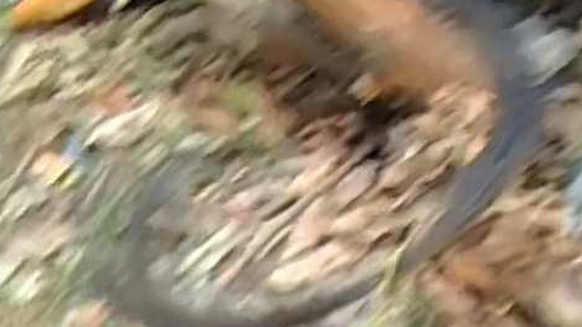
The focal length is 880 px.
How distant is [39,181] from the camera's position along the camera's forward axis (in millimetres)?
1202

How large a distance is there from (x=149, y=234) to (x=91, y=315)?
0.167 metres

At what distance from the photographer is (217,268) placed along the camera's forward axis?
3.336 feet

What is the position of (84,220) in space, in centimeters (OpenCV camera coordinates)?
(-26.6, 7.4, 112.2)

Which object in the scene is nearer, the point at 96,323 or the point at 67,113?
the point at 96,323

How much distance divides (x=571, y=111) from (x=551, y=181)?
11.0cm

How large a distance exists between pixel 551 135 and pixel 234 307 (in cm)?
41.0

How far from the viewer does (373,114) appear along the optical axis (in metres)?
1.115

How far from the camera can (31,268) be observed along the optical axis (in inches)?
41.71

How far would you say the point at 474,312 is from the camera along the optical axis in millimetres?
959

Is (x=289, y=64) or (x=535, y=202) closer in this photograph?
(x=535, y=202)

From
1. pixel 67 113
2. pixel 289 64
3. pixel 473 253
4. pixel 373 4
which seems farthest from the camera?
pixel 67 113

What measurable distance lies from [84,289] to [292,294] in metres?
0.243

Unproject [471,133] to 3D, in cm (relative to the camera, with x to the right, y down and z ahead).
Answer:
(19.4, -3.2, 96.5)

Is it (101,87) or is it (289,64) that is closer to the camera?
(289,64)

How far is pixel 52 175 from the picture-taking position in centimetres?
121.9

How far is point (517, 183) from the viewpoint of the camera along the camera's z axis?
3.216 ft

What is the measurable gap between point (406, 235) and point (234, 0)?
0.446 metres

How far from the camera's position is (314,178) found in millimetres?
1097

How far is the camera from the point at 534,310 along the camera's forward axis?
936 mm

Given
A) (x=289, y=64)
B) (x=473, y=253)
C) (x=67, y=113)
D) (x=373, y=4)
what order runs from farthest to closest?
(x=67, y=113), (x=289, y=64), (x=373, y=4), (x=473, y=253)

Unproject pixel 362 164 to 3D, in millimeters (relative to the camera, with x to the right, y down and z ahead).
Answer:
(88, 1, 1096)

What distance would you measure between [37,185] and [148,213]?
175 millimetres
